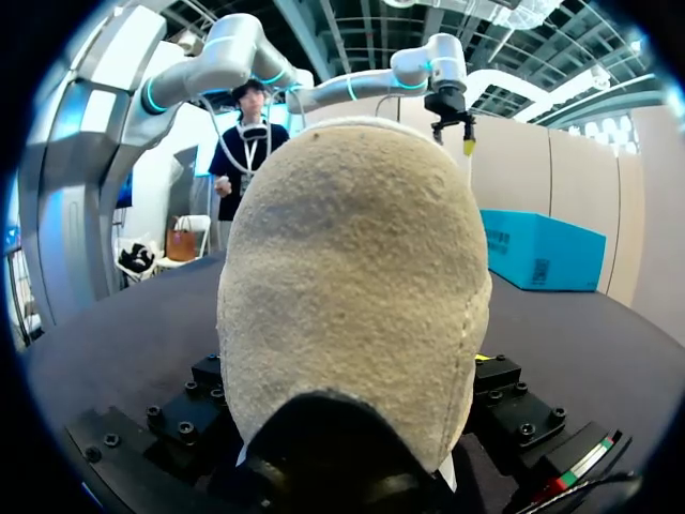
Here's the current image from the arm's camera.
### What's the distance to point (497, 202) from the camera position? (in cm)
162.4 cm

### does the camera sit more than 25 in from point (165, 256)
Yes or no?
yes

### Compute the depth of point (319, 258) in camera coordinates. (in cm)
4.5 cm

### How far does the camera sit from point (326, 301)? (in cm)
4.3 cm

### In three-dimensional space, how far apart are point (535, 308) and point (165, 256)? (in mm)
2461 mm

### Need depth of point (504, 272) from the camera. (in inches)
15.6 in

